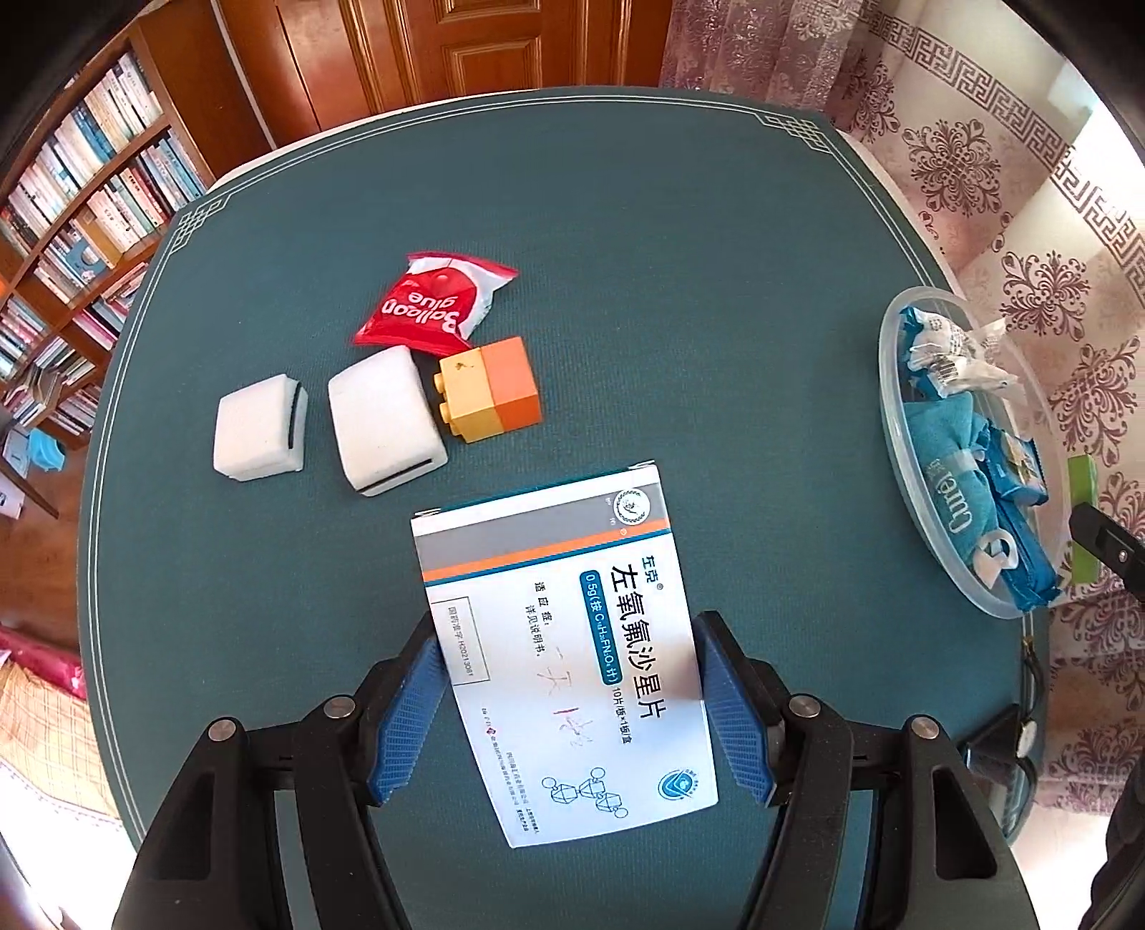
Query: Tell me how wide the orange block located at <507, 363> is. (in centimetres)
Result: Around 1.9 centimetres.
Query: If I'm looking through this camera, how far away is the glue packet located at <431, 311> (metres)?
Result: Around 0.194 metres.
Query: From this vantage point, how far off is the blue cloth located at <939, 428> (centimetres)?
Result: Around 17.7 centimetres.
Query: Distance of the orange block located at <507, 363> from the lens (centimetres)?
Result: Around 18.1 centimetres.
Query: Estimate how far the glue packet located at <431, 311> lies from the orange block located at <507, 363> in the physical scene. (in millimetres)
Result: Around 55 millimetres.
